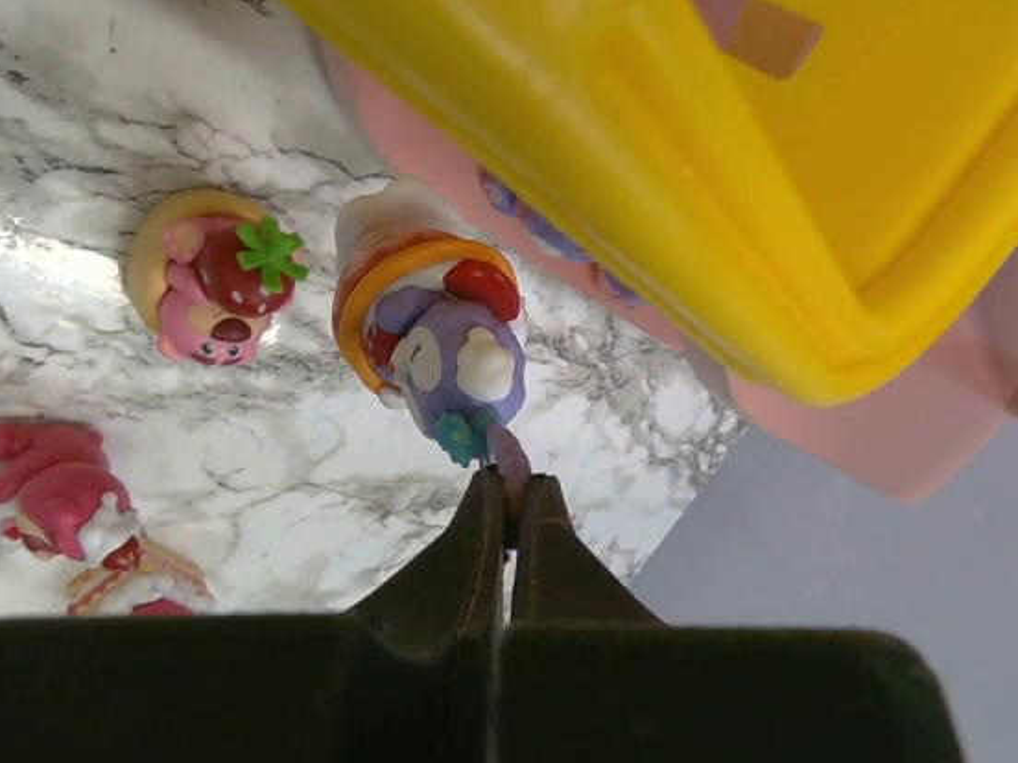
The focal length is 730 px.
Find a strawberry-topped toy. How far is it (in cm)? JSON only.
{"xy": [216, 266], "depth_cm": 23.3}
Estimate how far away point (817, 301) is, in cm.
6.9
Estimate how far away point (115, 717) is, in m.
0.031
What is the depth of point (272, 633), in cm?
3.4
